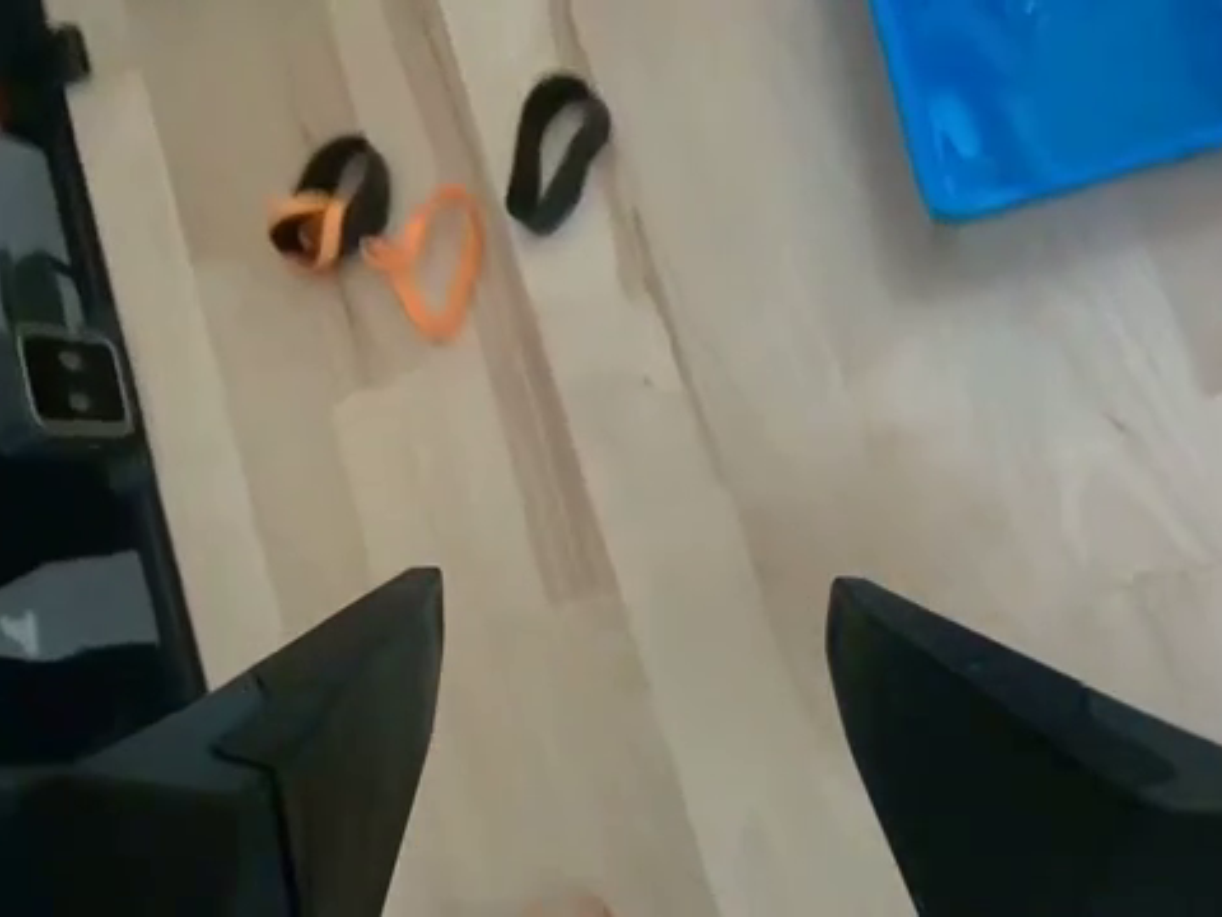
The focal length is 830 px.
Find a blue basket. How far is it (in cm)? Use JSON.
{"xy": [1057, 90], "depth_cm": 25.0}
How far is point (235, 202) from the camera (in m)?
0.347
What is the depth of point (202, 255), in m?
0.352
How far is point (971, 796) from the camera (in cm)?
7.5
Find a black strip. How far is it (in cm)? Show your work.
Position in the image: (538, 205)
Edge pixels: (517, 221), (586, 84)
Size in pixels = √((586 − 517)² + (221 − 84)²) = 153 px
True size ≈ 5.2 cm
Distance from the camera = focal length × true size ÷ size in pixels = 830 × 5.2 ÷ 153 = 28.2 cm
